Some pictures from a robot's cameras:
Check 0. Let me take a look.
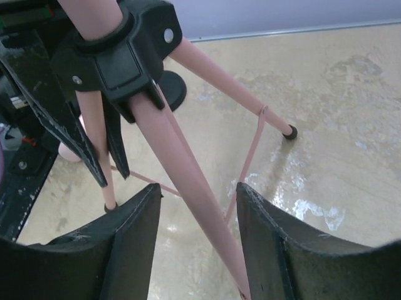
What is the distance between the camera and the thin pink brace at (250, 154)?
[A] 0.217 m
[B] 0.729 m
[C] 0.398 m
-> [C] 0.398 m
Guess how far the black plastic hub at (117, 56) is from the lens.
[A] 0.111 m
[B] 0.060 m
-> [A] 0.111 m
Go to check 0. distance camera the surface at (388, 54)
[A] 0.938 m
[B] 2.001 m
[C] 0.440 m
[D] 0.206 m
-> [C] 0.440 m
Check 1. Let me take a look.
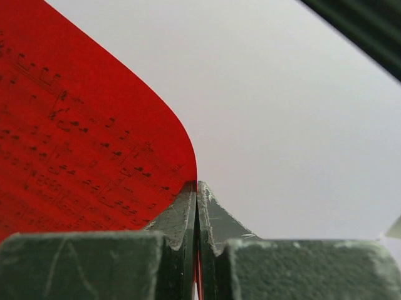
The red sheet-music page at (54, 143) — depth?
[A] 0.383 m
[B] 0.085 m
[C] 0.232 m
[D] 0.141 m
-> [D] 0.141 m
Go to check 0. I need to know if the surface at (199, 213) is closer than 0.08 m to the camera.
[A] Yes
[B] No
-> [B] No
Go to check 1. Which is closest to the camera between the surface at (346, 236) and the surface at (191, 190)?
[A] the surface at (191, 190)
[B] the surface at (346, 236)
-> [A] the surface at (191, 190)
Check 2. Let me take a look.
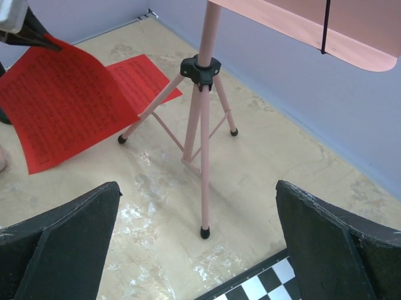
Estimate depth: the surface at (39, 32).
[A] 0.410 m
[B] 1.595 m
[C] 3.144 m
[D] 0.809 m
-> [A] 0.410 m
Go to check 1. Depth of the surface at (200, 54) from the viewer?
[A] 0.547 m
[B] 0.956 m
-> [A] 0.547 m
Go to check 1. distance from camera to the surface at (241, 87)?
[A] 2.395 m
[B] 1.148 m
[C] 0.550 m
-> [C] 0.550 m
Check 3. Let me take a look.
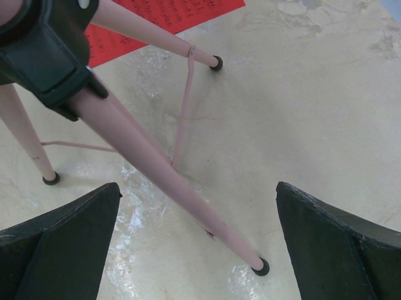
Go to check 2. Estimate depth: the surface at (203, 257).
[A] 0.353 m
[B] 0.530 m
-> [B] 0.530 m
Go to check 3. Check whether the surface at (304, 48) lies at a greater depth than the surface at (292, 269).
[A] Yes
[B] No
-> [A] Yes
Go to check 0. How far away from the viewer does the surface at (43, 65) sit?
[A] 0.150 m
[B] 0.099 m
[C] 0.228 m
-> [A] 0.150 m
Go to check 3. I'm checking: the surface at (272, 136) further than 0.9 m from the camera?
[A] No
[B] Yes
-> [A] No
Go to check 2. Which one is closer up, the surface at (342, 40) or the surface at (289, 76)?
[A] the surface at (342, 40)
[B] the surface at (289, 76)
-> [A] the surface at (342, 40)
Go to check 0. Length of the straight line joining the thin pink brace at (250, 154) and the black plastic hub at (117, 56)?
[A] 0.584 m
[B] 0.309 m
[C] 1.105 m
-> [B] 0.309 m
